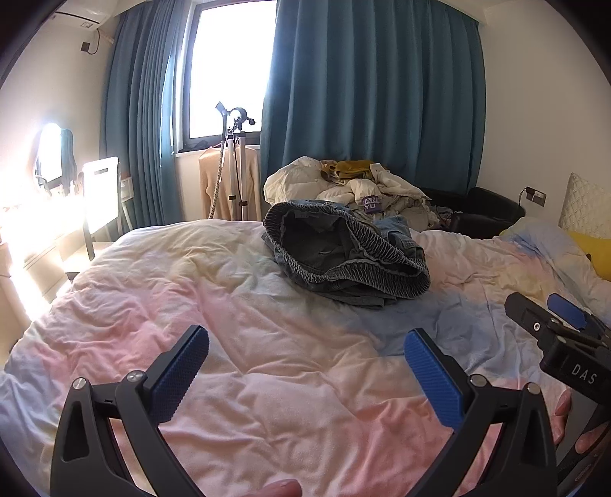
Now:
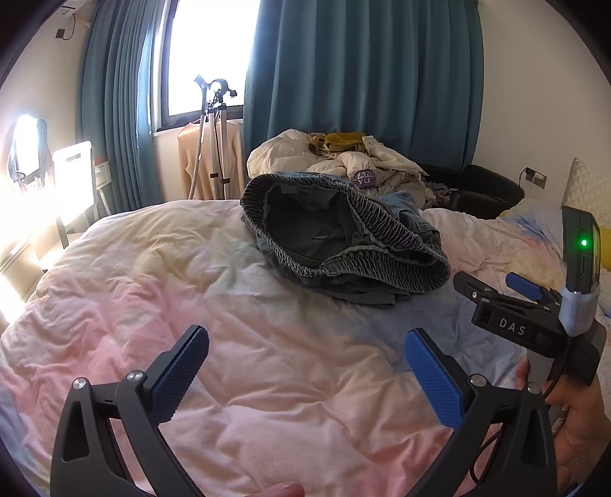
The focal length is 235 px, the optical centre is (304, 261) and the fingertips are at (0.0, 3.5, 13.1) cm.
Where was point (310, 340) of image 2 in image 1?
[313, 328]
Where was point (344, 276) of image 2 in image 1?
[342, 282]
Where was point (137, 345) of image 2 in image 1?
[178, 326]
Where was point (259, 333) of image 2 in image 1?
[274, 322]
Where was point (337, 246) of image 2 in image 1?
[338, 259]
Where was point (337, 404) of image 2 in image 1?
[331, 373]
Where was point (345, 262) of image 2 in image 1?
[343, 271]
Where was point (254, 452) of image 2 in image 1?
[266, 401]
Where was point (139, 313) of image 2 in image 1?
[179, 304]
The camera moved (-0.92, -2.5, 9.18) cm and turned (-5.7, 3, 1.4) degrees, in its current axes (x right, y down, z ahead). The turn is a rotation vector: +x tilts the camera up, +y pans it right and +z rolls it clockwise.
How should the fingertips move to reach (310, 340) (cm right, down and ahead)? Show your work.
In image 1: (313, 328)
Lens distortion: small
Corrected for the turn = (313, 328) rotated by (5.7, -3, -1.4) degrees = (302, 303)
Shift in y = 303 - 340 = -37 px
Pixels from centre = 303 - 261 = 42 px
Depth = (focal length * move down - pixels from centre * move ahead) / shift = (235 * (-2.5) - 42 * 9.18) / (-37) = (-587.5 - 385.56) / (-37) = -973.06 / (-37) = 26.3 cm
Right of the camera ~ 0.6 cm
Down from the camera ~ 9.3 cm
From the fingertips = (right, down, depth) - fingertips = (0.6, 9.3, 26.3) - (0.0, 3.5, 13.1) = (0.6, 5.8, 13.2) cm
Between the fingers? no
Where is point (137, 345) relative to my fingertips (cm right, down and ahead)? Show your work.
In image 1: (178, 326)
Lens distortion: too large to triangulate
Estimated depth ~ 20.1 cm
Right of the camera ~ -18.7 cm
Down from the camera ~ 9.5 cm
From the fingertips = (right, down, depth) - fingertips = (-18.7, 9.5, 20.1) - (0.0, 3.5, 13.1) = (-18.7, 6.0, 7.0) cm
Between the fingers? no
